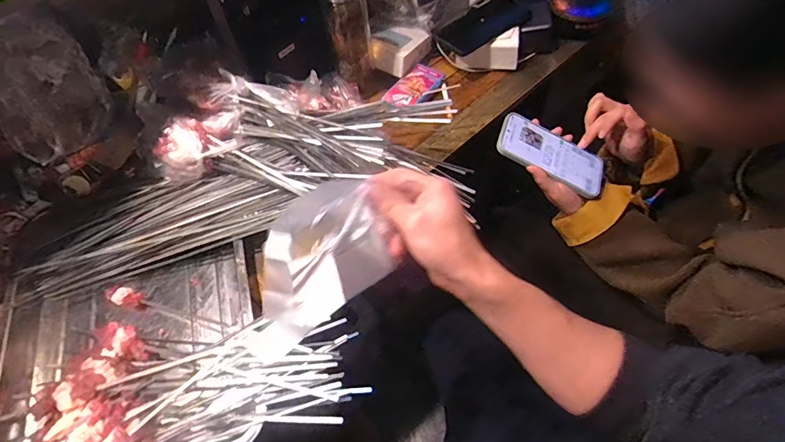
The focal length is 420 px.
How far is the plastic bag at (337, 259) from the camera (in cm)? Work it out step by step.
Edge pixels: (262, 304), (377, 217)
Physical size parallel to the image plane ≈ 12.7 cm
Size in the image = √((377 − 262)² + (304 − 217)²) = 144 px
Distance = focal length × physical size / size in the image = 420 × 12.7 / 144 = 37.0 cm
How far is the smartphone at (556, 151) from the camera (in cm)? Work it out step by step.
Edge pixels: (500, 130), (603, 185)
Physical size parallel to the image plane ≈ 16.6 cm
Size in the image = √((603 − 500)² + (185 − 130)²) = 117 px
Distance = focal length × physical size / size in the image = 420 × 16.6 / 117 = 59.6 cm
